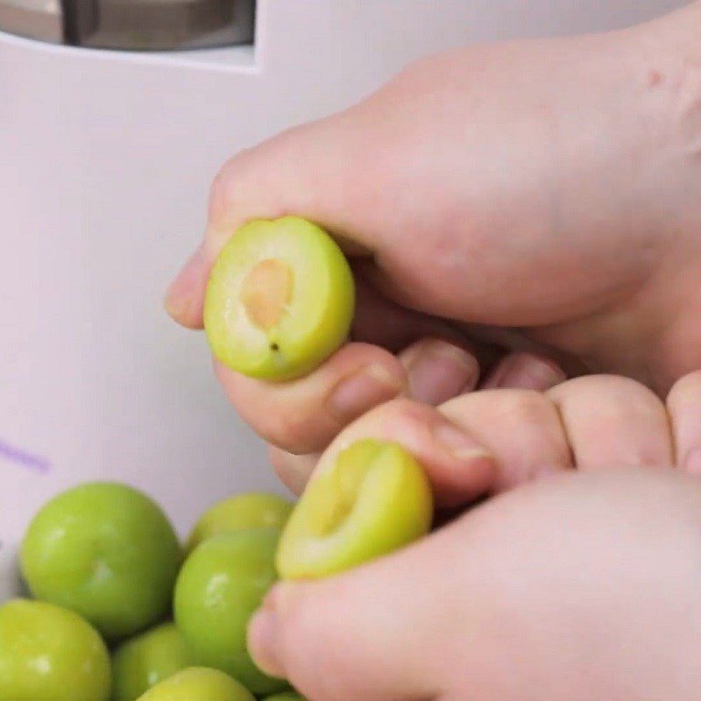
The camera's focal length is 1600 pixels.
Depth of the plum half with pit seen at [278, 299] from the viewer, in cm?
Approximately 29 cm.

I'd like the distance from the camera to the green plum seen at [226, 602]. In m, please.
About 0.33 m from the camera.

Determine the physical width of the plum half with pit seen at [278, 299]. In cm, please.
3 cm, roughly.

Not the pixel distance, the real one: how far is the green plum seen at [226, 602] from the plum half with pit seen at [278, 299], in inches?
I'd say 3 in.

